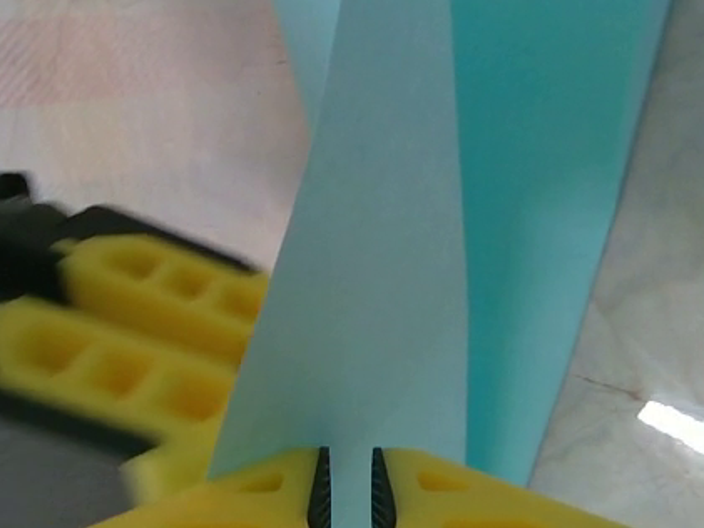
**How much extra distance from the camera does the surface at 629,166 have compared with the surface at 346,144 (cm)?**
3.1 cm

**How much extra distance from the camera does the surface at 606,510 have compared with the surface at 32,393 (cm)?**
4.4 cm

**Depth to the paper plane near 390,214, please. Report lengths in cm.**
9.3 cm

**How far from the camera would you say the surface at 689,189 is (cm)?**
10.8 cm

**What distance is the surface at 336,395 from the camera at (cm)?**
9.7 cm

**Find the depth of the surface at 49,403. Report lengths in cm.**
9.3 cm

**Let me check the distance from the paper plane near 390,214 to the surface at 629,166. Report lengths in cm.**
5.0 cm

